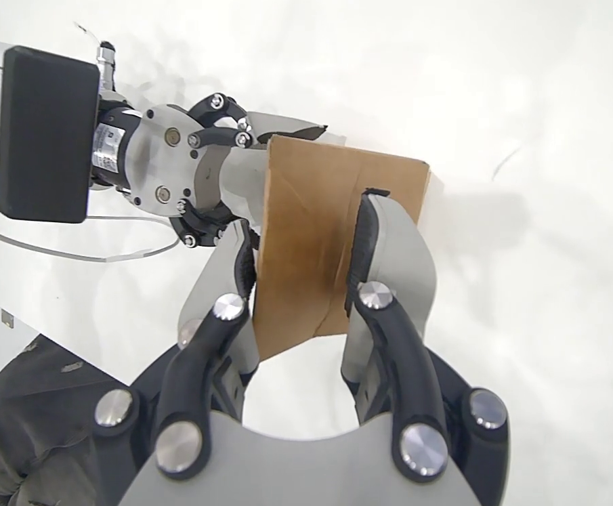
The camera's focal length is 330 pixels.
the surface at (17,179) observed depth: 12 cm
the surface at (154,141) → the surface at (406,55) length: 18 cm
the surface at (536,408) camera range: 22 cm
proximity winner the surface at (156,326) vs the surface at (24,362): the surface at (156,326)
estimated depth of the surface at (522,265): 21 cm
